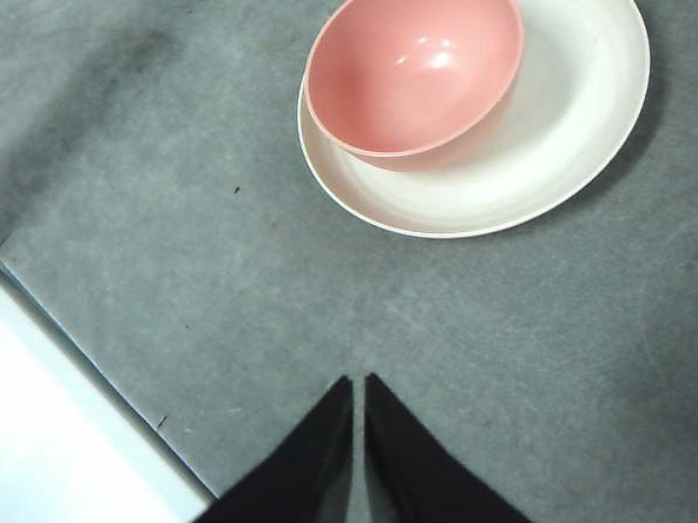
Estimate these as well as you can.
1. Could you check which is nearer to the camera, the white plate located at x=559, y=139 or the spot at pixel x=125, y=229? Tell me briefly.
the white plate located at x=559, y=139
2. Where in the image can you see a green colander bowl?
I can't find the green colander bowl in this picture.
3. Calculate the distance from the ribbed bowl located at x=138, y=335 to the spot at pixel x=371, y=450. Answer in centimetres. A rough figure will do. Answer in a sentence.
I can't answer that: there isn't a ribbed bowl in the photo.
